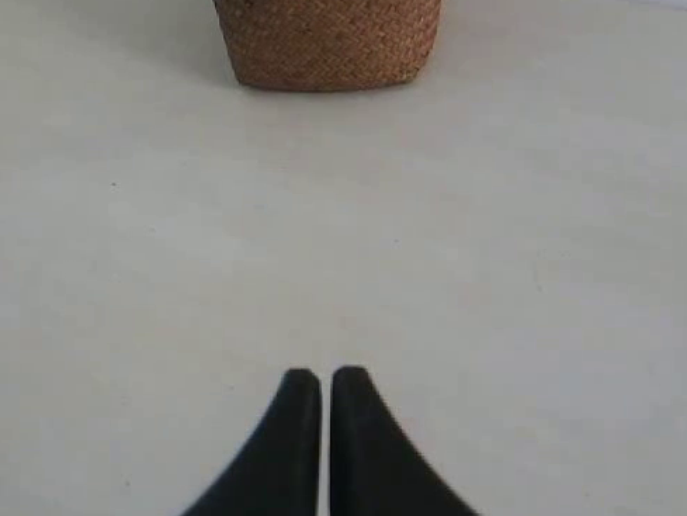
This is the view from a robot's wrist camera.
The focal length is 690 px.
**Where along the depth axis is the point at (443, 333), counting from the camera in cm?**
Its depth is about 43.4 centimetres.

**Where along the depth axis is the point at (486, 494), counting from the camera in cm?**
Its depth is about 36.9 centimetres.

**Where along the depth axis is the point at (350, 62), counting from the camera in cm?**
Its depth is about 56.1 centimetres.

**Where along the depth axis is the point at (262, 464), counting from the camera in cm?**
Its depth is about 8.6 centimetres.

**Where along the depth axis is the point at (210, 158), counting from the camera in cm?**
Its depth is about 55.7 centimetres.

**Where along the depth axis is the point at (107, 270), counting from the camera in cm?**
Its depth is about 48.9 centimetres.

**I want to know how far the point at (299, 201) is from the camera. Answer in cm.**
51.8 centimetres, roughly.

**how far between the point at (299, 201) and the point at (443, 333)
Answer in cm.**
roughly 15.5 centimetres

